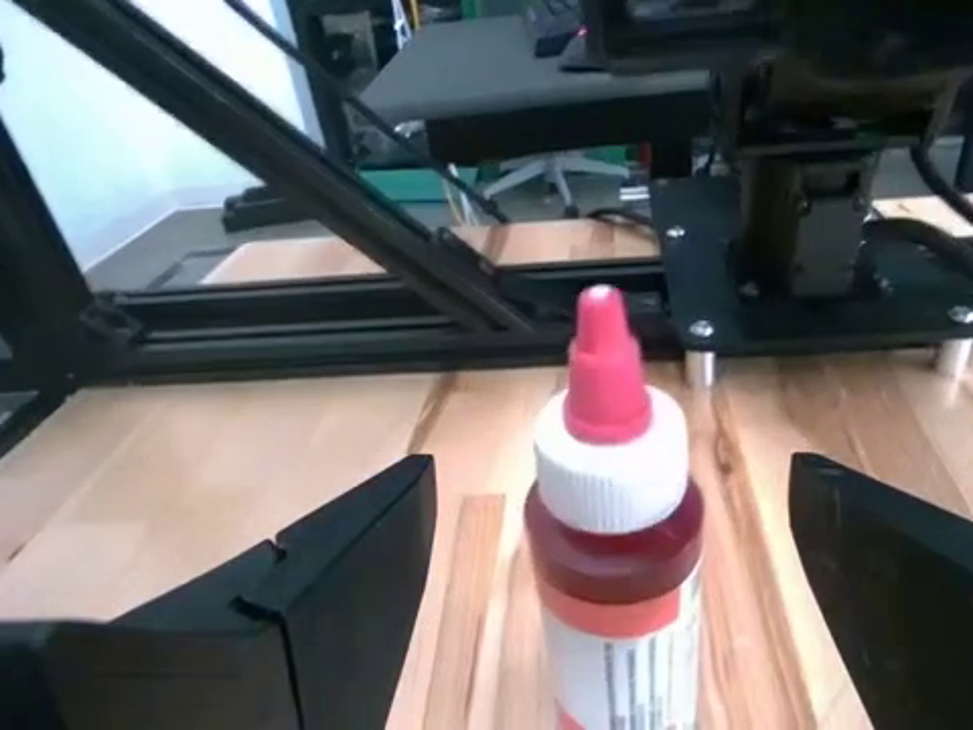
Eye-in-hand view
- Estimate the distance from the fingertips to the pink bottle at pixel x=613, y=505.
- 0.5 centimetres away.
